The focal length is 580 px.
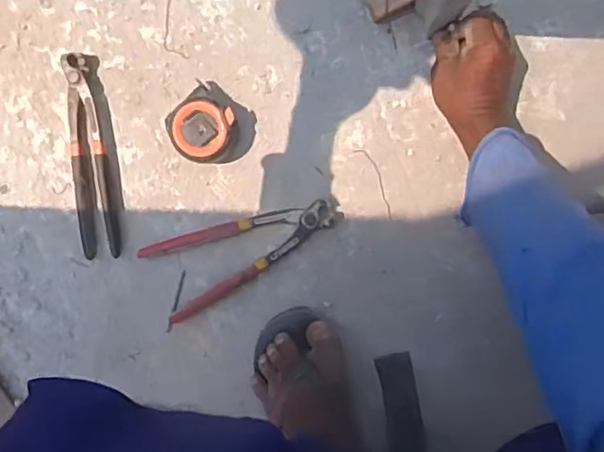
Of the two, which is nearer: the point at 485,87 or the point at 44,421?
the point at 44,421

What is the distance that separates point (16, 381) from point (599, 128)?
70.5 cm

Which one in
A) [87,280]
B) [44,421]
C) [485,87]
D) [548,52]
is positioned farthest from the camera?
[87,280]

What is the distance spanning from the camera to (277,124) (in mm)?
622

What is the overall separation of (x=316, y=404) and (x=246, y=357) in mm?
97

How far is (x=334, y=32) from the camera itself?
603 mm

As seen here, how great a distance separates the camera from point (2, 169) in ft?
2.149

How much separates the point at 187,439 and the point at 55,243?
349mm

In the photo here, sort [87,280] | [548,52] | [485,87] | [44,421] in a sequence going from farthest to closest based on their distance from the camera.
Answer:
1. [87,280]
2. [548,52]
3. [485,87]
4. [44,421]

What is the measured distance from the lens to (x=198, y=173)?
638 millimetres

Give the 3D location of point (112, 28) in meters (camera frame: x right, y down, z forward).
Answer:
(-0.202, -0.211, 0.624)

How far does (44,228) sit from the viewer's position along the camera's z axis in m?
0.660

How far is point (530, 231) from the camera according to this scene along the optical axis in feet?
1.426

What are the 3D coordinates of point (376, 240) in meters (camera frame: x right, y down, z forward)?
(0.082, 0.016, 0.633)

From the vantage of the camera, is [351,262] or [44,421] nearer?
[44,421]

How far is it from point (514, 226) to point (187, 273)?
14.18 inches

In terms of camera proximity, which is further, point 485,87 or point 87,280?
point 87,280

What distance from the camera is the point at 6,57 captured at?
2.090ft

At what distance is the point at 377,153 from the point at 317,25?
0.483 ft

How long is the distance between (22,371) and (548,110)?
65.1 centimetres

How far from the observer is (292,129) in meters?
0.625

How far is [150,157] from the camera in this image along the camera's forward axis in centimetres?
63.9

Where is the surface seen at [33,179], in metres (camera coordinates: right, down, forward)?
(-0.299, -0.052, 0.654)
